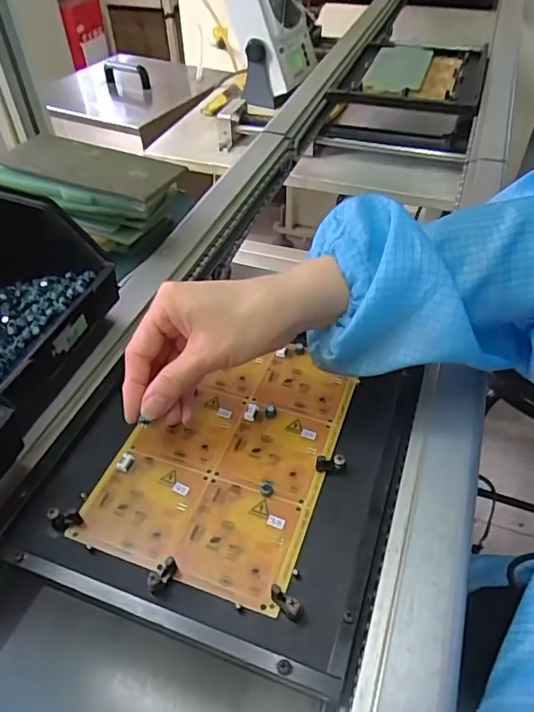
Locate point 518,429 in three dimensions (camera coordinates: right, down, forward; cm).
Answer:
(60.6, 17.8, 125.5)

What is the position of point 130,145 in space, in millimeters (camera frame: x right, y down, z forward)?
(-297, -459, 1135)

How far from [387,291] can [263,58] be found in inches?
34.90

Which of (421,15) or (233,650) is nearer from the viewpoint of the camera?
(233,650)

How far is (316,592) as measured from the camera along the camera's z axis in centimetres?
30.3

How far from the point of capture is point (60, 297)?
41.3 cm

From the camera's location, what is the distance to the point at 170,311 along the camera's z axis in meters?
0.323

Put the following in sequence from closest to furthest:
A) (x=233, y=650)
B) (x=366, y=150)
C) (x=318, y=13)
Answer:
1. (x=233, y=650)
2. (x=366, y=150)
3. (x=318, y=13)

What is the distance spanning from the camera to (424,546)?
12.42 inches

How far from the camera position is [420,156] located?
865 mm

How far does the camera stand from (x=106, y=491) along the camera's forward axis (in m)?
0.352

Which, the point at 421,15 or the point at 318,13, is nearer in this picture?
the point at 318,13

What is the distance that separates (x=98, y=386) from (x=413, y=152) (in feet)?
2.266

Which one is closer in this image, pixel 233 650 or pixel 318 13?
pixel 233 650

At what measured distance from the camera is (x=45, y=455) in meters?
0.370

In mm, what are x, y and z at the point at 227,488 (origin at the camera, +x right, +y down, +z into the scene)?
(-27, 90, 350)

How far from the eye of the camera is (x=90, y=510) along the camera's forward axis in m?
0.341

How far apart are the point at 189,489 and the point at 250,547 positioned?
2.26 inches

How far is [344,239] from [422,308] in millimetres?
65

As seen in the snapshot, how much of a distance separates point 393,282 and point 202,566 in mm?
206

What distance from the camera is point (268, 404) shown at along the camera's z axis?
39.8cm

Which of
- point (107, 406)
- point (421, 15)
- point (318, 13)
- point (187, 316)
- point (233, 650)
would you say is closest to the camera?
point (233, 650)

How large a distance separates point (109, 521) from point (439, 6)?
1.704 metres
